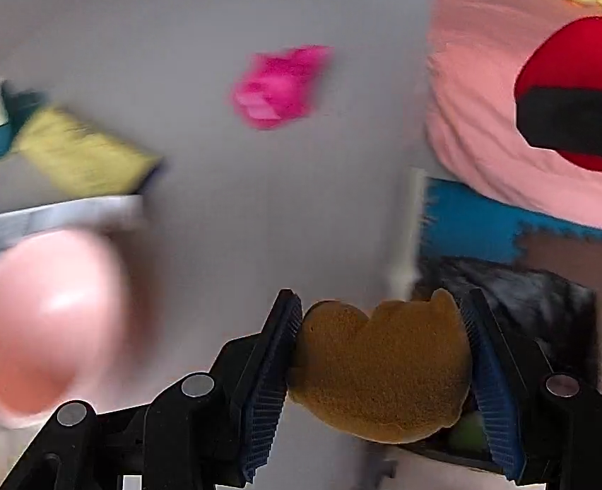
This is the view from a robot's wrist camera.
- Could you estimate how far the spot at pixel x=549, y=261 is from the camera?
- 967 millimetres.
- Could you estimate how far the spot at pixel x=586, y=78 is from the camera?
- 104 millimetres.
- Could you estimate how far the spot at pixel x=345, y=149 is from the camera?
- 246 millimetres.
- Could you estimate how far the spot at pixel x=545, y=434 is from the camera?
- 63 millimetres.
- Could you estimate how far the spot at pixel x=313, y=226 is from the camera?
- 219 millimetres.
- Could you estimate how far the spot at pixel x=59, y=71 is from the camera?
- 362 millimetres.
- how far away is the spot at pixel x=479, y=172 from the camera in this shot
- 925 millimetres.
- If I drew a straight line from the spot at pixel x=586, y=78 to the spot at pixel x=479, y=172, how long would it be?
- 887 millimetres.
